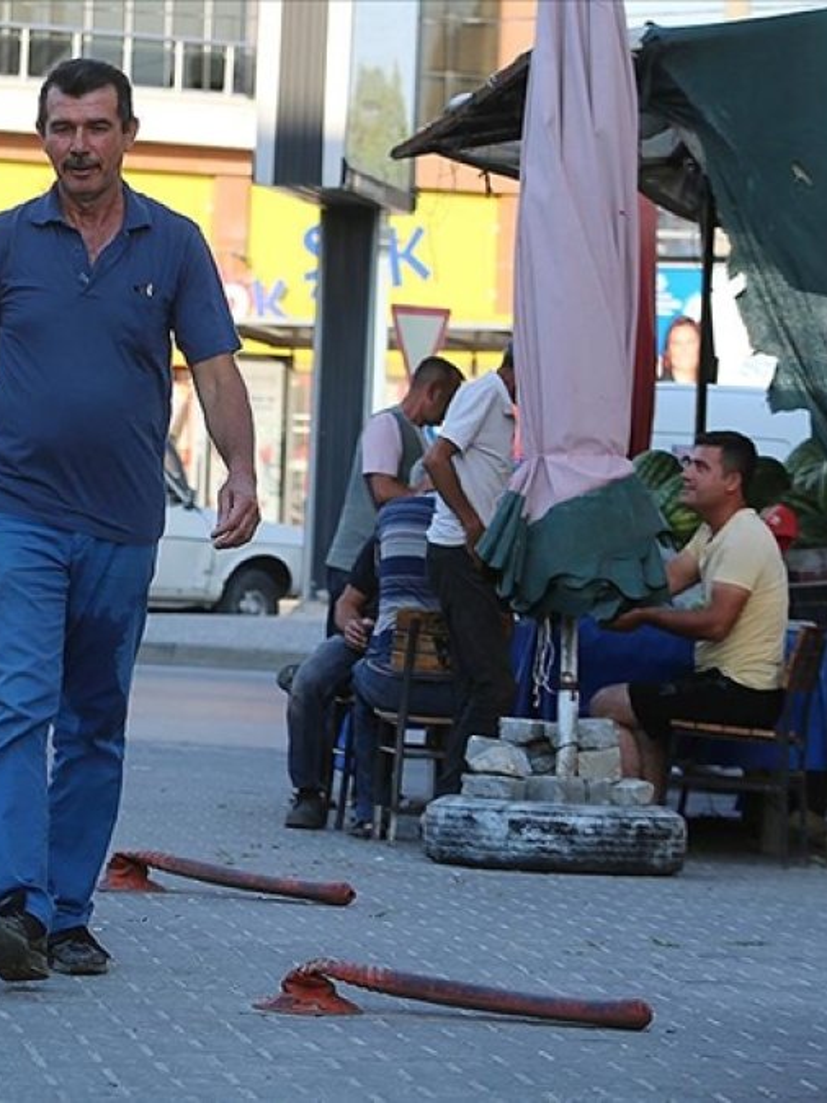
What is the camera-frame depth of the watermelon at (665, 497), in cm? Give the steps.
Edge pixels: (647, 450), (690, 539)
Physical span across the line of sight ≈ 40.6 cm
Apparent span = √((690 - 647)² + (539 - 450)²) = 99 px
Focal length ≈ 3120 px
Distance from the camera = focal length × physical span / apparent span = 3120 × 40.6 / 99 = 1279.5 cm
